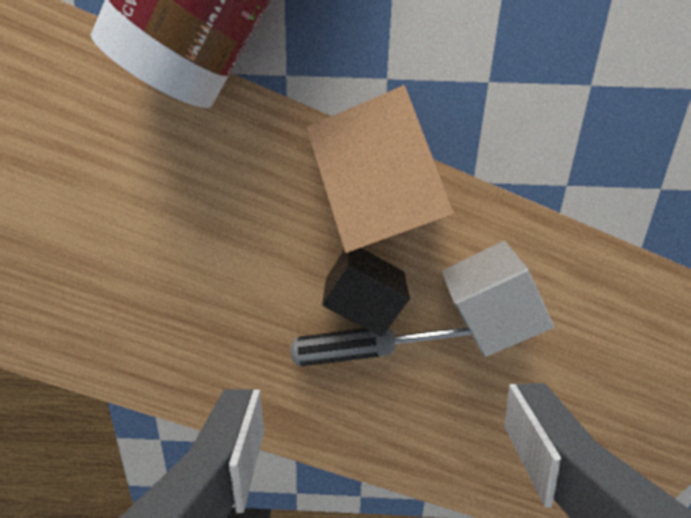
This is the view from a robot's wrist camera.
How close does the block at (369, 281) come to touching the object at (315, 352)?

About 1.0 cm

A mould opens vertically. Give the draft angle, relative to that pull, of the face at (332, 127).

About 55 deg

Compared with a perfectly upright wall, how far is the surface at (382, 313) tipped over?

About 90 deg

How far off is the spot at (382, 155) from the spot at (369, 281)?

About 5.9 cm

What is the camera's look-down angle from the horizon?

About 66 deg

